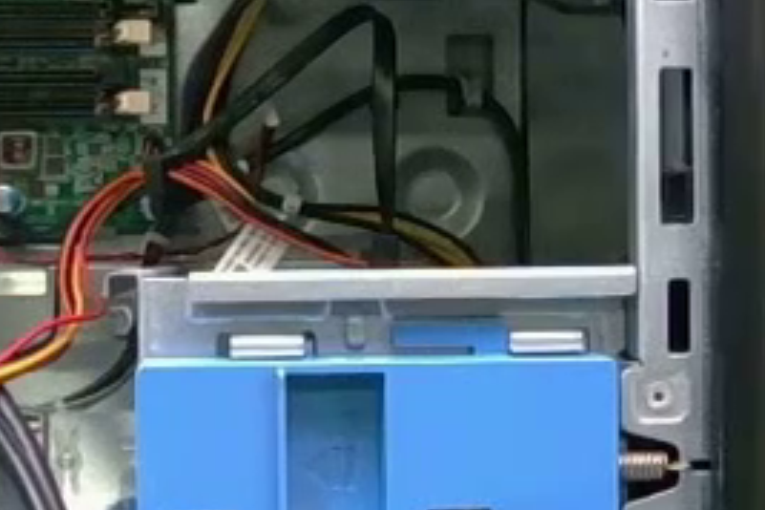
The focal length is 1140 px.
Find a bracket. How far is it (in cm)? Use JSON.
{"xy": [371, 488], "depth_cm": 19.5}
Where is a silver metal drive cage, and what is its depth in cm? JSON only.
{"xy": [371, 310], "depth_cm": 19.6}
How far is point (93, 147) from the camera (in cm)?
33.8
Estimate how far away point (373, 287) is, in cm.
19.3
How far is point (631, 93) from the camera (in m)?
0.198
